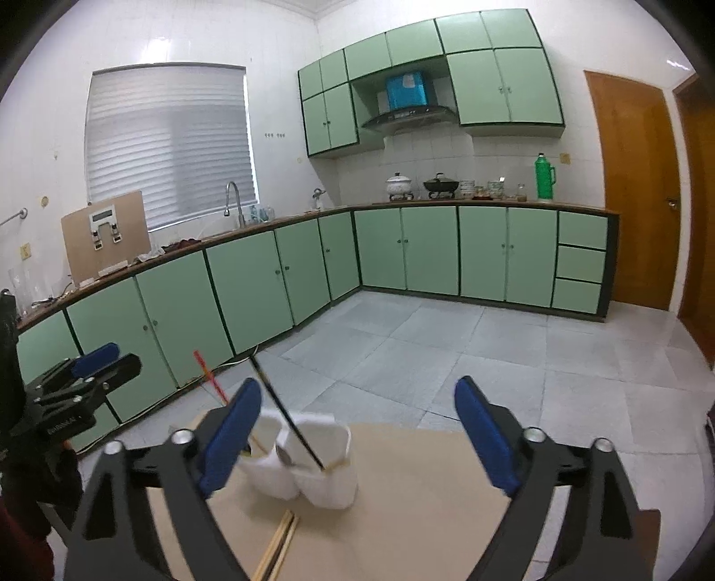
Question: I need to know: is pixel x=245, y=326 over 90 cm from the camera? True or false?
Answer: True.

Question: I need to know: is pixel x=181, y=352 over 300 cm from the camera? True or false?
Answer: False.

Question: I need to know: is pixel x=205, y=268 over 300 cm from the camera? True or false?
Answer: False.

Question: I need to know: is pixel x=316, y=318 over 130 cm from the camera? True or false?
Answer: True.

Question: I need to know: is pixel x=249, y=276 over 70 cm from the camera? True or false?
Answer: True.

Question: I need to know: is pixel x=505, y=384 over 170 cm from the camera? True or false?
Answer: False.

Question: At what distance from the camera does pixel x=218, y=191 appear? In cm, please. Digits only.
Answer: 182

